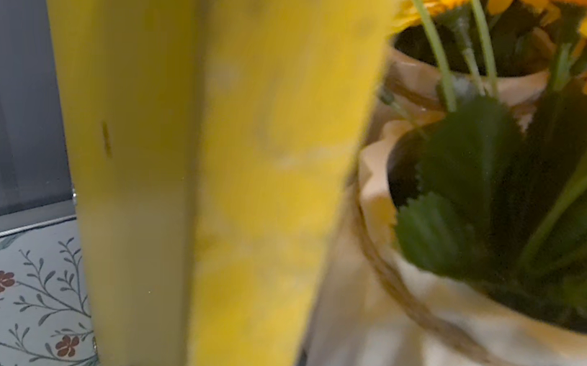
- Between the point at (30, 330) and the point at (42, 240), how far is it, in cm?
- 7.3 cm.
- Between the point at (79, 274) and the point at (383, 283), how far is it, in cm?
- 27.6 cm.
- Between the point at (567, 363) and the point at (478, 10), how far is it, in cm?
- 9.5 cm.
